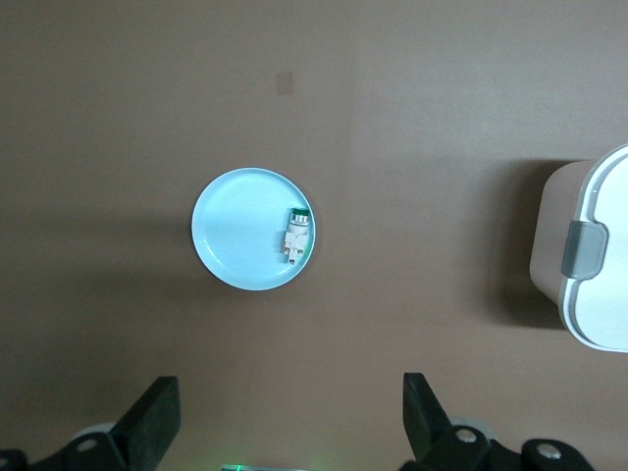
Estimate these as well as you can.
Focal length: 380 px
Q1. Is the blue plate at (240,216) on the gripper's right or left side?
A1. Hmm, left.

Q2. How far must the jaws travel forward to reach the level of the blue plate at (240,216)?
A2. About 41.9 centimetres.

